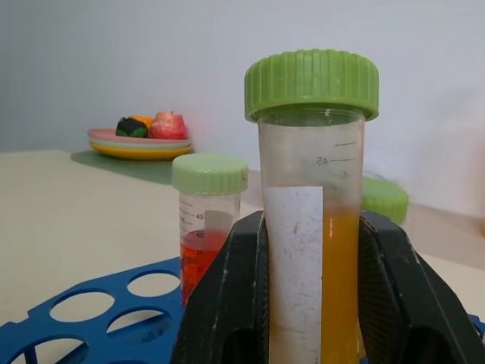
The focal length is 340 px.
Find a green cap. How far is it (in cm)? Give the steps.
Pixel: (201, 174)
Edge pixels: (172, 174), (247, 174)
Apparent size = 247 - 172 = 75 px
True size ≈ 3.3 cm
Distance from the camera = focal length · true size / apparent size = 340 · 3.3 / 75 = 15.0 cm
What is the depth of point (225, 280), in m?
0.066
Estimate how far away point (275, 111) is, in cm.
7.8
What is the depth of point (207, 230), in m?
0.154
